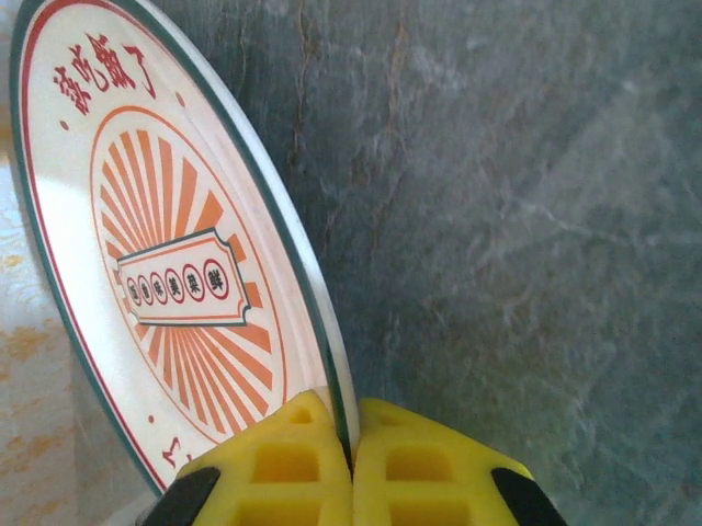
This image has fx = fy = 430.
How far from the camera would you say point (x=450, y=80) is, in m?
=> about 0.067m
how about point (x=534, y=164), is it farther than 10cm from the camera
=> nope
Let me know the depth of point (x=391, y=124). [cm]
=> about 7.6cm
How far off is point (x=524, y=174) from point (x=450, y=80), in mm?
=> about 19mm
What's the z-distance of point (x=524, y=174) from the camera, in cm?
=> about 6.4cm
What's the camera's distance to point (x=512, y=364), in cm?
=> about 7.5cm
